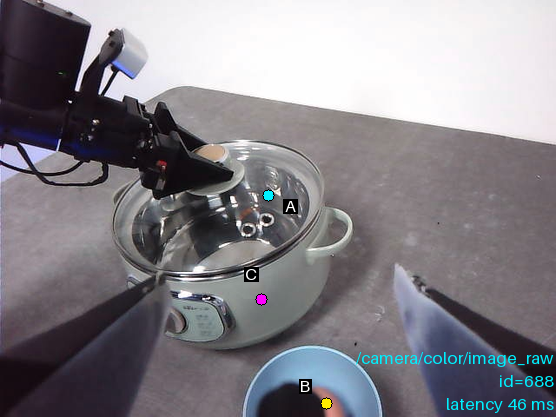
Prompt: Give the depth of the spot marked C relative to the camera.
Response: Around 386 mm.

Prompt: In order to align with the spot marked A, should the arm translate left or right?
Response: Left.

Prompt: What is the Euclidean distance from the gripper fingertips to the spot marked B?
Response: Around 297 mm.

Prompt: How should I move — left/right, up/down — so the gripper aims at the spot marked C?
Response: 22 mm to the left and 152 mm down.

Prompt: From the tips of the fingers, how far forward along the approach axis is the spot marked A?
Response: Around 380 mm.

